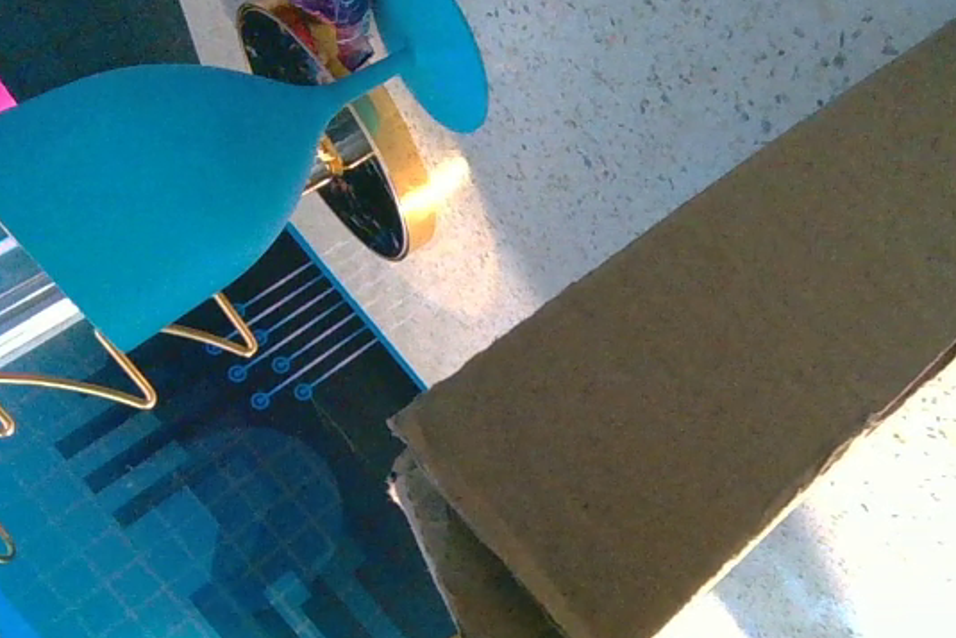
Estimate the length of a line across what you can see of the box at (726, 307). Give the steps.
Physical size ≈ 3.8 cm
Edge pixels: (650, 229), (853, 439)
Apparent size = √((853 - 650)² + (439 - 229)²) = 292 px
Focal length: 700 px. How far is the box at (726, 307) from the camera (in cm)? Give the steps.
Depth = focal length · physical size / apparent size = 700 · 3.8 / 292 = 9.1 cm
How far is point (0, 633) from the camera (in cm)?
61.9
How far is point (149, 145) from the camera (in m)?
0.218
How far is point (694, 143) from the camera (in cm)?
21.2
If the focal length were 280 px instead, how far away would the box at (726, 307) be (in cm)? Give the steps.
Depth = focal length · physical size / apparent size = 280 · 3.8 / 292 = 3.6 cm
